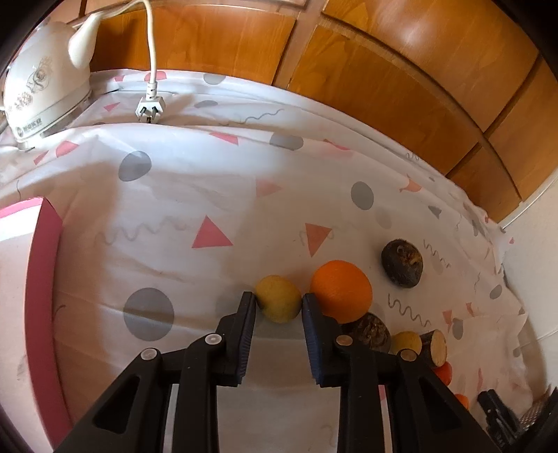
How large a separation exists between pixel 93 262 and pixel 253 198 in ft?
0.414

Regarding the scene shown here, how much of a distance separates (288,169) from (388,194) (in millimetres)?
122

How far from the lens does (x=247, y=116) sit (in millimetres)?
213

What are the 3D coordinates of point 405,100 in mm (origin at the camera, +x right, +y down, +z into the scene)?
(195, -217, 230)

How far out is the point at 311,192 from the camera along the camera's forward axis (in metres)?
0.188

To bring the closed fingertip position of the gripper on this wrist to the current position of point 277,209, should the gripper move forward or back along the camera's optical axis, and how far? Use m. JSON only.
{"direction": "forward", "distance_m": 0.036}

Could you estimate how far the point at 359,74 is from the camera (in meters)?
0.213

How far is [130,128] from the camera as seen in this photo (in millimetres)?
131

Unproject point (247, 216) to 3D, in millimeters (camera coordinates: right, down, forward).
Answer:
(-21, -19, 153)

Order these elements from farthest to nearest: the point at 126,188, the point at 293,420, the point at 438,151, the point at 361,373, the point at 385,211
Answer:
1. the point at 438,151
2. the point at 385,211
3. the point at 126,188
4. the point at 293,420
5. the point at 361,373

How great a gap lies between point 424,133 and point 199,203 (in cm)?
36.8

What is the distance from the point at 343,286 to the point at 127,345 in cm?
12.5

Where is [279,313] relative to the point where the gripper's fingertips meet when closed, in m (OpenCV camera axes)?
(0.001, 0.002, -0.022)

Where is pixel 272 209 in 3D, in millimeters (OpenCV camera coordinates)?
(-3, -25, 165)

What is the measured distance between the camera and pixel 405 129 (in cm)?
27.3

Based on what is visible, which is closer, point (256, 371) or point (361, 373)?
point (361, 373)

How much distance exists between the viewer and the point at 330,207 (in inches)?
7.42

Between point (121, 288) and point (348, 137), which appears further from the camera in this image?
point (348, 137)

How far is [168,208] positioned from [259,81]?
23.2 cm

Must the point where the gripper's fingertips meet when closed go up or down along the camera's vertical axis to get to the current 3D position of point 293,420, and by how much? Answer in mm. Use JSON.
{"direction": "down", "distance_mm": 69}

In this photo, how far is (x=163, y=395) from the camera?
0.164 feet

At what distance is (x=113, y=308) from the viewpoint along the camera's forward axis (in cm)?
9.1

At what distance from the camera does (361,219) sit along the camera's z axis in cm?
19.7

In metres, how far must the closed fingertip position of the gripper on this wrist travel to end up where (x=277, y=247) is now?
0.037

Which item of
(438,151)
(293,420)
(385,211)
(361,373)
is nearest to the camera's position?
(361,373)

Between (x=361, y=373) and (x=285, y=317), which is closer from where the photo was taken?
(x=361, y=373)

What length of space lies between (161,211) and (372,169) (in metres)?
0.204
